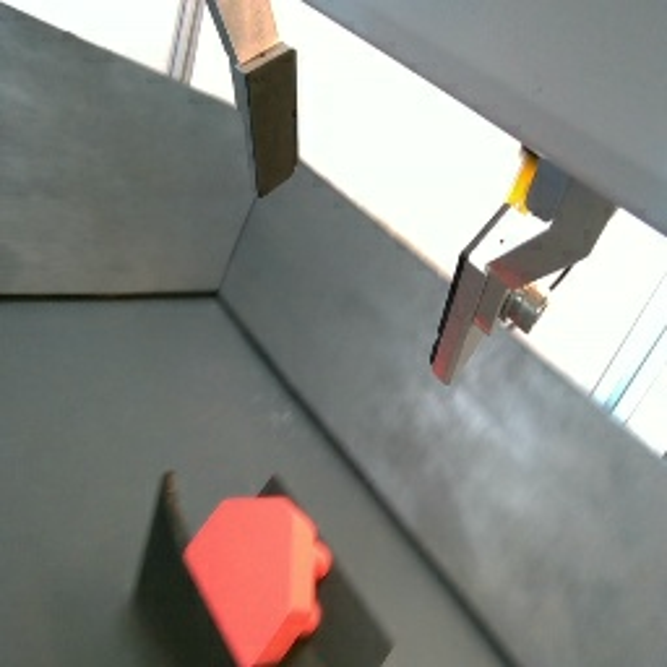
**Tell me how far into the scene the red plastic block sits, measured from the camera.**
0.187 m

